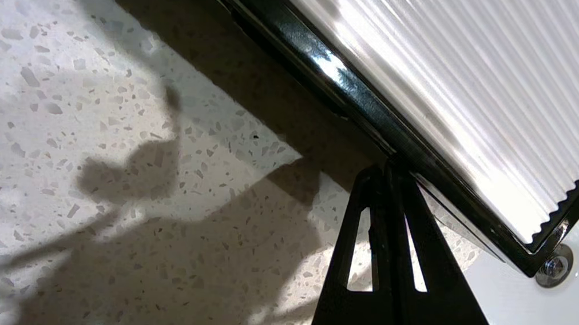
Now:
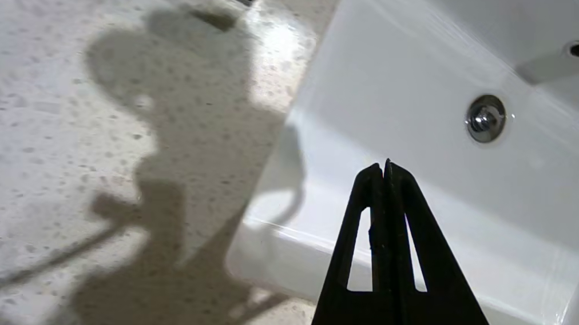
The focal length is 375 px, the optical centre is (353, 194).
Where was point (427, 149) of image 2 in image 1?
[493, 285]
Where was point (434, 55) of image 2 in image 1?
hidden
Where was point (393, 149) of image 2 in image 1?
hidden
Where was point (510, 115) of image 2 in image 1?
[576, 267]
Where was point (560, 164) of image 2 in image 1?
out of view
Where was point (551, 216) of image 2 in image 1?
out of view
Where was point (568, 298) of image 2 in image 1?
out of view
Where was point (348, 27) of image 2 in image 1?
hidden
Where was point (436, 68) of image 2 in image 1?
hidden
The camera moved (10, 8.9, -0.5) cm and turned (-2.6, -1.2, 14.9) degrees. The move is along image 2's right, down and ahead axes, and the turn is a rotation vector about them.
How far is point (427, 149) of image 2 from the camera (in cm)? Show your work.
In image 1: (493, 285)
Lens distortion: small
Without the rotation = (493, 285) rotated by (2.6, 1.2, -14.9) degrees = (517, 228)
Shift in x = 517 − 427 = 90 px
Pixels from centre = 517 − 353 = 164 px
Depth = (focal length × move right − pixels from centre × move ahead) ÷ shift = (375 × 10 − 164 × (-0.5)) ÷ 90 = (3750 − (-82)) ÷ 90 = 3832 ÷ 90 = 42.6 cm
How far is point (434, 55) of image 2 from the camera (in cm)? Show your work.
In image 1: hidden, so can't triangulate
Depth ≈ 38.7 cm
